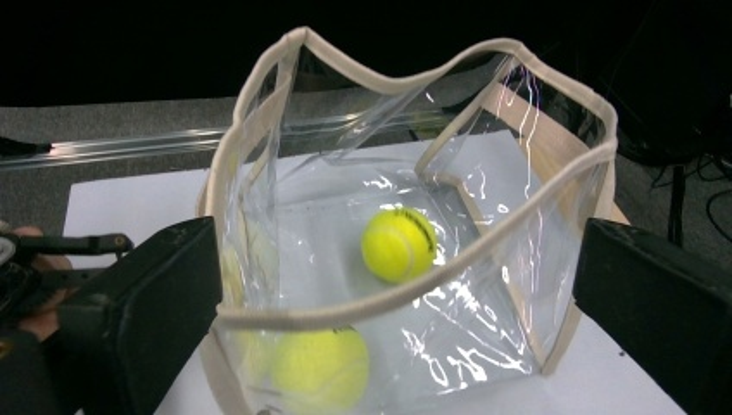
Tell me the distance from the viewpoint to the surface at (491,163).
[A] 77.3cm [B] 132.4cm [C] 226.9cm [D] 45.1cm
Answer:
[D] 45.1cm
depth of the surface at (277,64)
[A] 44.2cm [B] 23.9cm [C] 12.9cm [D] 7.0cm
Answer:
[B] 23.9cm
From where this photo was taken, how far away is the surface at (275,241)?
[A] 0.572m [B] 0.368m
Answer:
[B] 0.368m
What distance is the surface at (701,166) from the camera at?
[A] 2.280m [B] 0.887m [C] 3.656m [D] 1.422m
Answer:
[D] 1.422m
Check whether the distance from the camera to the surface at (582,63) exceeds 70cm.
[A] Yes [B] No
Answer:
[A] Yes
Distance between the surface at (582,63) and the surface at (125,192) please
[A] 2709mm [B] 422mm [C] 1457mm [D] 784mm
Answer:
[C] 1457mm
